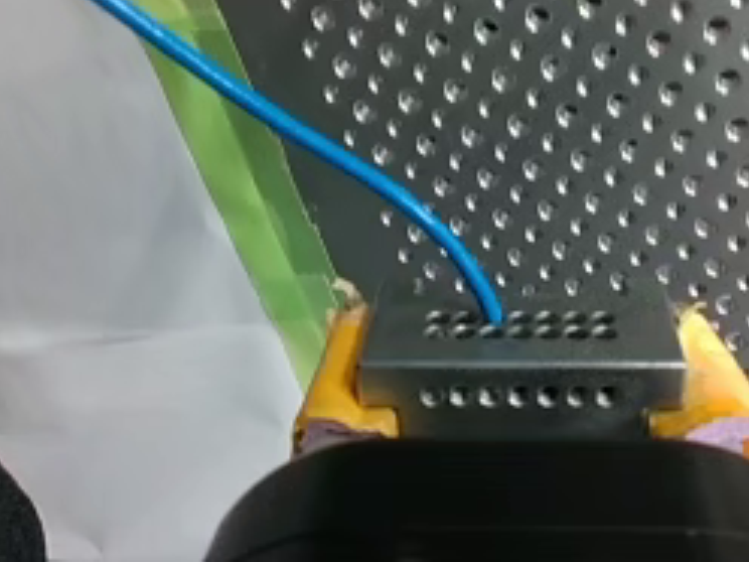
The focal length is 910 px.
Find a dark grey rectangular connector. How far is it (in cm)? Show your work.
Position in the image: (560, 373)
Edges: (360, 360), (684, 364)
Apparent size = √((684 − 360)² + (364 − 360)²) = 324 px
True size ≈ 4.0 cm
Depth = focal length × true size ÷ apparent size = 910 × 4.0 ÷ 324 = 11.2 cm
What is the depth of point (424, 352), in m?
0.114
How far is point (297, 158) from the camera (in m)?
0.383
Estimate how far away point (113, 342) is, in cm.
48.2
